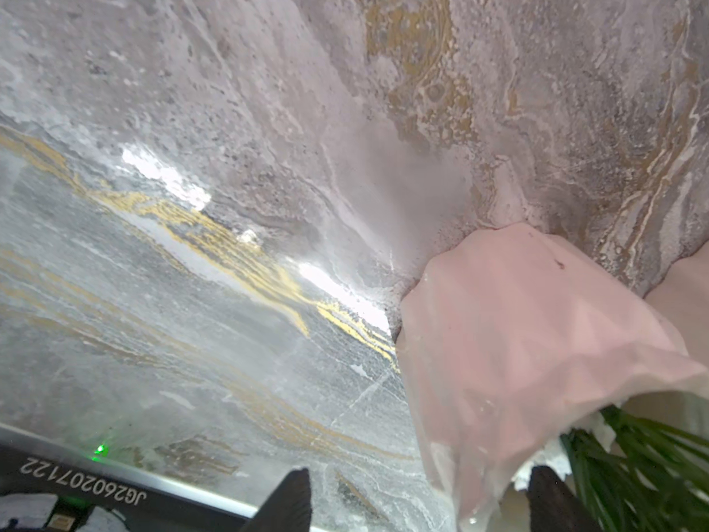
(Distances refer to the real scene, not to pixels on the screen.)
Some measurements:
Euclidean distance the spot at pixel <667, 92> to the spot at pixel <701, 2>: 2.7 cm
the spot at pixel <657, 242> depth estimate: 15.2 cm
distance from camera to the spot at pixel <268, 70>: 11.8 cm
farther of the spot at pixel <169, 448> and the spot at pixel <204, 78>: The spot at pixel <169, 448>
